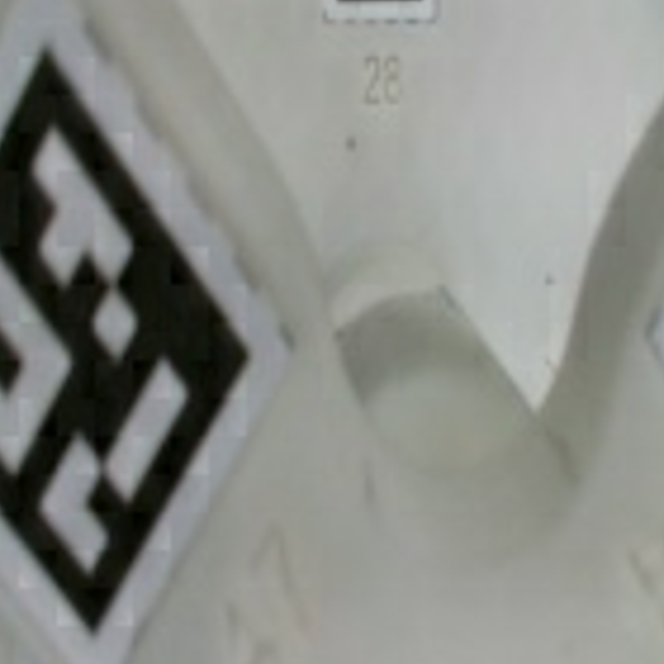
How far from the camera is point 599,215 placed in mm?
181

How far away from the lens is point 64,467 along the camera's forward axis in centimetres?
6.4

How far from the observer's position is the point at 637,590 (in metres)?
0.067

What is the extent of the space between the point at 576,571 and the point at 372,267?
0.382 ft

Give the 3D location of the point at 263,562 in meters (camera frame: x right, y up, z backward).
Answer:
(-0.006, -0.011, -0.066)

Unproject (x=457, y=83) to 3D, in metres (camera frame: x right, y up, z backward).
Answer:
(0.030, 0.034, -0.178)

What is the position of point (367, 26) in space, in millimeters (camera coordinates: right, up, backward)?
(8, 41, -177)

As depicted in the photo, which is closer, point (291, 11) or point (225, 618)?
point (225, 618)

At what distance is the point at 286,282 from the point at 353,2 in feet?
0.399

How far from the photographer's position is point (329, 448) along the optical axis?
0.064m

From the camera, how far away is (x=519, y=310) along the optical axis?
18.3 cm

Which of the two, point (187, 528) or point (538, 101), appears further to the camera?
point (538, 101)

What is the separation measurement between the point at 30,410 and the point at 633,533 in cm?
5.2

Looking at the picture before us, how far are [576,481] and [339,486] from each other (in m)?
0.021

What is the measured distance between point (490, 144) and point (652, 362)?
0.121 meters

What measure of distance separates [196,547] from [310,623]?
11 millimetres

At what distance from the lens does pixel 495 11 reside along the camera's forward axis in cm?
17.7

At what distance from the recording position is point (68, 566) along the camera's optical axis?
0.066 m

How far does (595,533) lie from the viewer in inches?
2.58

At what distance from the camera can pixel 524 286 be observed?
0.599ft

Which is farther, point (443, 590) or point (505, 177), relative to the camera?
point (505, 177)
